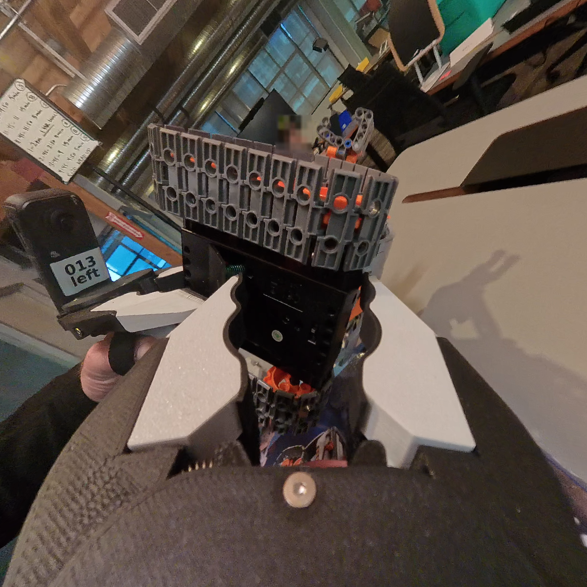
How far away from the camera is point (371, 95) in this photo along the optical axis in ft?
4.714

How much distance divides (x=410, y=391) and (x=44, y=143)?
5.545 feet

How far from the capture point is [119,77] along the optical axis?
2817mm

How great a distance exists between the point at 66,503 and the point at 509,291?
319 millimetres

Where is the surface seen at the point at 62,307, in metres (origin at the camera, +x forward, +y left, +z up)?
(0.211, 0.171, -0.012)

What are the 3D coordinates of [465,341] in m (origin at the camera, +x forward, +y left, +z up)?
(0.254, -0.166, -0.047)

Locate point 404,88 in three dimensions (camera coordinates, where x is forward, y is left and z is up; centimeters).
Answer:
(130.5, -53.3, 96.1)

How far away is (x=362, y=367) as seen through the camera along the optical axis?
78 millimetres

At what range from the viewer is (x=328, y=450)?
9.03 inches

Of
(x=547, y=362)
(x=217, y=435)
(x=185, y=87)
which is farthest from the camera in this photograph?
(x=185, y=87)

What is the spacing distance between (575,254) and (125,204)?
6067 millimetres

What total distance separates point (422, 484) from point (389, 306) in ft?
0.212

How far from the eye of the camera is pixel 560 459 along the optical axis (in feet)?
0.524

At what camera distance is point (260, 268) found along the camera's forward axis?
0.134 metres

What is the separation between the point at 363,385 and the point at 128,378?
0.064 metres

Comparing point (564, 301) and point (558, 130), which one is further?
point (558, 130)

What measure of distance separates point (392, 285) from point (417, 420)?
34.8cm

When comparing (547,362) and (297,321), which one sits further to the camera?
(547,362)

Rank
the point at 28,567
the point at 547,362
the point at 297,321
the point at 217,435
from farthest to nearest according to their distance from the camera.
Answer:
the point at 547,362 > the point at 297,321 > the point at 217,435 > the point at 28,567

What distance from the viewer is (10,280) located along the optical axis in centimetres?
334.9

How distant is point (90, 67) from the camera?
2.700 metres

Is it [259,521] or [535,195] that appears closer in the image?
[259,521]

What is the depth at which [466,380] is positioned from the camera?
73mm
